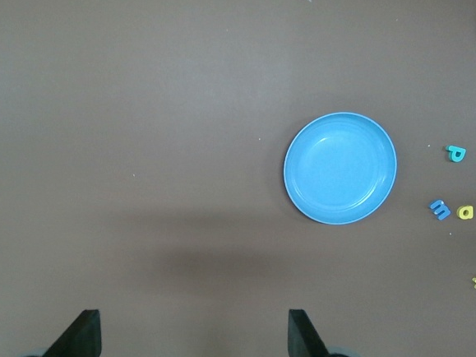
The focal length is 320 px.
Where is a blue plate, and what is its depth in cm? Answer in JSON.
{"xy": [339, 163], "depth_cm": 57.2}
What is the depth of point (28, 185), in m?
0.594
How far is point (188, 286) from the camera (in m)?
0.623
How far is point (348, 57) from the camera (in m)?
0.543
